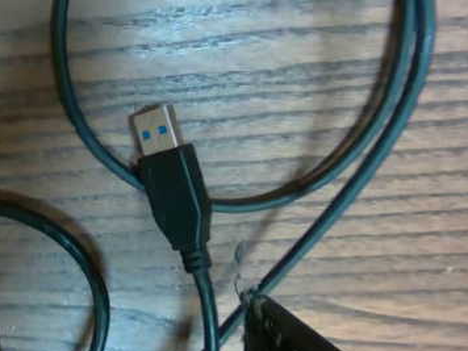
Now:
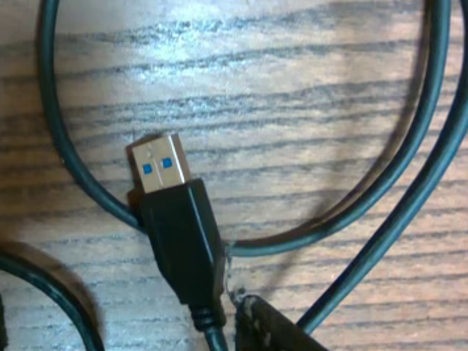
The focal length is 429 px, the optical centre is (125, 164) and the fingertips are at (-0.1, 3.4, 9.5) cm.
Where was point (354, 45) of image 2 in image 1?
[330, 27]
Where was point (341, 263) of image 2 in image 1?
[312, 221]
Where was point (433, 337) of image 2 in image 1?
[397, 287]
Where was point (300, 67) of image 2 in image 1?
[282, 47]
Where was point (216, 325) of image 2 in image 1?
[203, 267]
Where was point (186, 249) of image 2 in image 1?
[178, 205]
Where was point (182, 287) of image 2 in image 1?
[174, 236]
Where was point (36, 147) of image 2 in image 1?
[50, 116]
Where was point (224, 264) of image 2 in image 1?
[211, 219]
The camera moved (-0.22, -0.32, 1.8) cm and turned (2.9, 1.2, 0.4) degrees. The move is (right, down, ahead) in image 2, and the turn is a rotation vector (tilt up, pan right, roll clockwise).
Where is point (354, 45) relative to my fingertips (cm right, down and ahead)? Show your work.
Match in image 1: (330, 27)
Lens distortion: small
Corrected for the turn = (330, 27) rotated by (-2.9, -1.2, -0.4) degrees = (315, 50)
Disparity in x = 315 - 354 = -39 px
Pixels from centre = 315 - 125 = 190 px
Depth = (focal length * move right - pixels from centre * move ahead) / disparity = (429 * (-0.22) - 190 * 1.8) / (-39) = (-94.38 - 342) / (-39) = -436.38 / (-39) = 11.2 cm
Right of the camera = (x - centre x) * depth / focal length = (354 - 125) * 11.2 / 429 = 6.0 cm
Down from the camera = (y - centre y) * depth / focal length = (45 - 164) * 11.2 / 429 = -3.1 cm
From the fingertips = (right, down, depth) - fingertips = (6.0, -3.1, 11.2) - (-0.1, 3.4, 9.5) = (6.1, -6.5, 1.7) cm
Is that point where the fingertips would close? no
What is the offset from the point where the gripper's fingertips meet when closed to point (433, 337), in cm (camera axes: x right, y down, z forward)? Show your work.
Match in image 1: (397, 287)
Lens distortion: small
Corrected for the turn = (397, 287) rotated by (-2.9, -1.2, -0.4) degrees = (390, 307)
Disparity in x = 390 - 433 = -43 px
Pixels from centre = 390 - 125 = 265 px
Depth = (focal length * move right - pixels from centre * move ahead) / disparity = (429 * (-0.22) - 265 * 1.8) / (-43) = (-94.38 - 477) / (-43) = -571.38 / (-43) = 13.3 cm
Right of the camera ≈ 9.7 cm
Down from the camera ≈ 5.5 cm
From the fingertips = (right, down, depth) - fingertips = (9.7, 5.5, 13.3) - (-0.1, 3.4, 9.5) = (9.8, 2.1, 3.8) cm
Is that point where the fingertips would close? no
